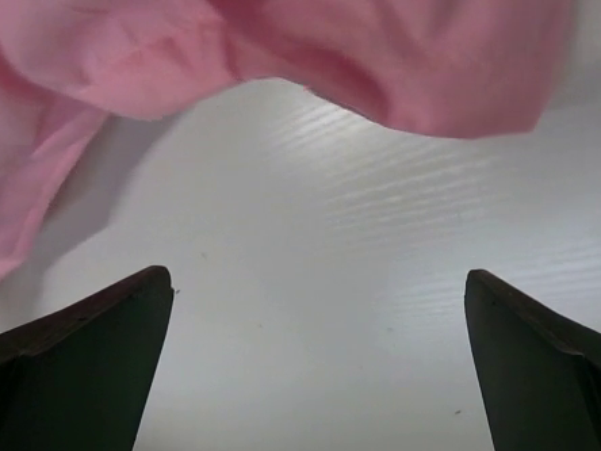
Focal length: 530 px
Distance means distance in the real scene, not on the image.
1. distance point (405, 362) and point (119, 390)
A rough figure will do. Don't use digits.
Twenty-two centimetres
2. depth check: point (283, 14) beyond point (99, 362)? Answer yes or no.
Yes
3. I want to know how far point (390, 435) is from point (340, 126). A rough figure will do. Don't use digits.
Twenty centimetres
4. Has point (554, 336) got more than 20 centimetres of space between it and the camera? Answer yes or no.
No
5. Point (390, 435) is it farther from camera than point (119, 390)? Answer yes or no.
Yes
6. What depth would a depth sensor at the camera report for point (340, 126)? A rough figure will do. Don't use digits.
Twenty-eight centimetres
